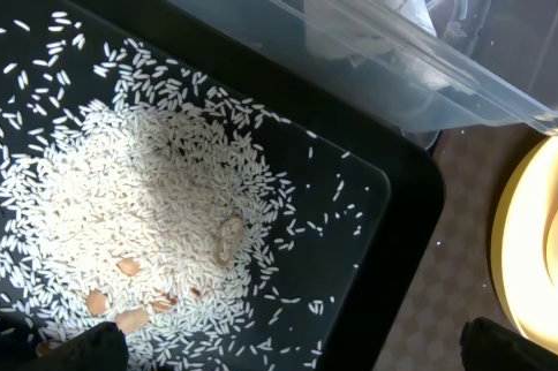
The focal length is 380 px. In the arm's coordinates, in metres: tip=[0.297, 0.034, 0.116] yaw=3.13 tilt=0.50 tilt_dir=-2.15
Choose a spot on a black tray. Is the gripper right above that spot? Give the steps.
Black tray: at (148, 19)
Where the gripper would land: (228, 259)
Error right in the picture ≈ -0.041 m
Error up in the picture ≈ 0.122 m
Picture right, in the arm's axes = (cos(yaw), sin(yaw)) = (cos(3.13), sin(3.13)) = (-1.000, 0.012)
Picture up, in the arm's axes = (-sin(yaw), cos(yaw)) = (-0.012, -1.000)
Move = error right × picture right + error up × picture up = -0.041 × (-1.000, 0.012) + 0.122 × (-0.012, -1.000) = (0.040, -0.122) m
Target = tip + move = (0.297, 0.034) + (0.040, -0.122) = (0.337, -0.088) m
Distance to move = √(0.040² + (-0.122)²) = 0.128 m
Lined up (within 0.02 m)? 0.128 ≥ 0.02, so no
